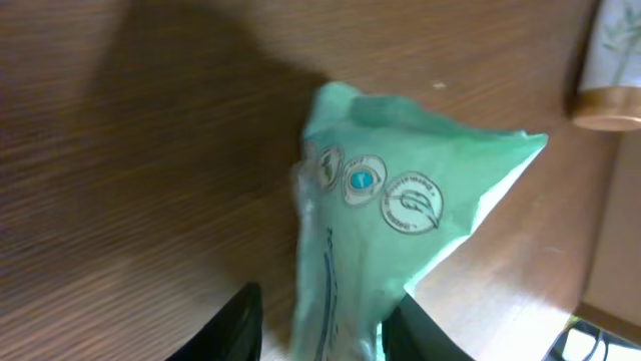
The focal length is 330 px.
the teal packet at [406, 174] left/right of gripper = right
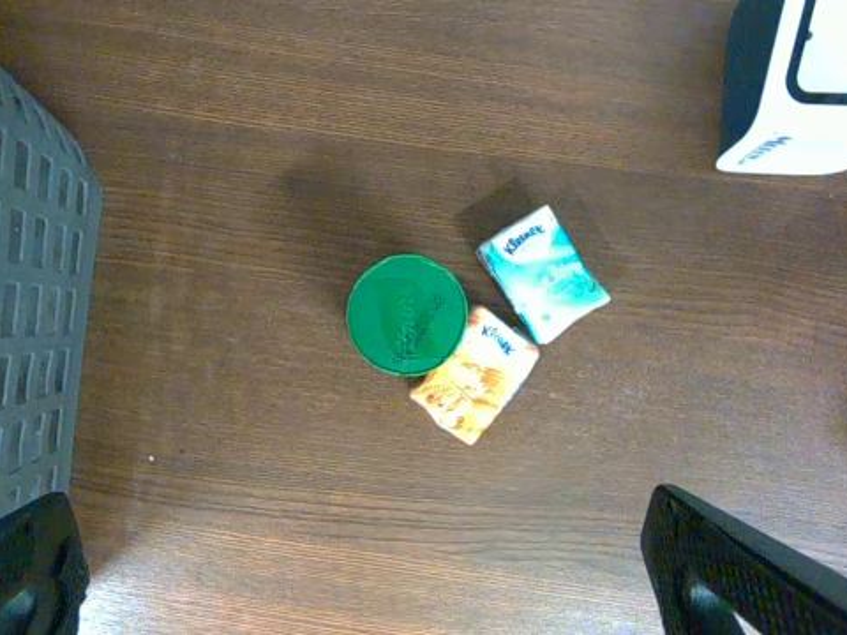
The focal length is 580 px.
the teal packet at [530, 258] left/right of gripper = right
